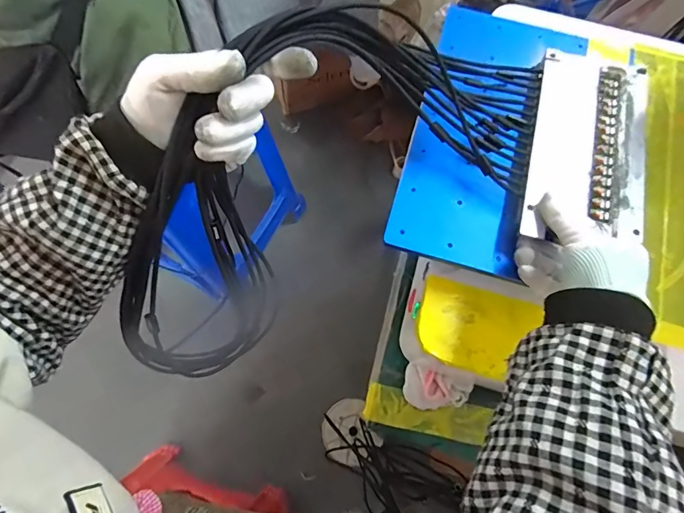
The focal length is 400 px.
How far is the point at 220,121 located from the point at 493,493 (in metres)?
0.269

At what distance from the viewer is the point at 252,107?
0.252 m

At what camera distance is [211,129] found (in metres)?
0.244

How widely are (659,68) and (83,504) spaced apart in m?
0.629

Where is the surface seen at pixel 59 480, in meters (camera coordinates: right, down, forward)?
(-0.159, 0.126, 0.228)

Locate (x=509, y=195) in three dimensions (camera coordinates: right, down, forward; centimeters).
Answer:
(15.8, -5.8, 38.1)

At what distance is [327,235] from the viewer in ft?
3.827

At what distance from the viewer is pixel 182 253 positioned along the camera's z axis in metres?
0.862

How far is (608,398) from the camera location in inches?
8.63

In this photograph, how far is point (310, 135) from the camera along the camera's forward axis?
1.242 meters

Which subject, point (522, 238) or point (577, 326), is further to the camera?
point (522, 238)

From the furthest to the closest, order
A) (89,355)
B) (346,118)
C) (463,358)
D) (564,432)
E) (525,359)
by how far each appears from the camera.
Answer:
1. (346,118)
2. (89,355)
3. (463,358)
4. (525,359)
5. (564,432)

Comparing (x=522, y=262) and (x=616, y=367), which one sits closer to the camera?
(x=616, y=367)

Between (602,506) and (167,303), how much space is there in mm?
1023

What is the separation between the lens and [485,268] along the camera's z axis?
1.194 ft

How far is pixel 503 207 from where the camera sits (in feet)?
1.250

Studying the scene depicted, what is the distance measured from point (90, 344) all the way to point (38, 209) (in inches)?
25.35

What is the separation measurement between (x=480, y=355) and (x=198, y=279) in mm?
687

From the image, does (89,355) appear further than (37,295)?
Yes

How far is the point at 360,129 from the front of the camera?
1208 mm

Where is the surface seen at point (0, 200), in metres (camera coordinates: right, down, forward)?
(-0.232, -0.038, 0.275)

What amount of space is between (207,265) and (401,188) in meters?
0.615

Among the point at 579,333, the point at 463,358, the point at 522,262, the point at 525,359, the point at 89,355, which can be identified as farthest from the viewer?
the point at 89,355
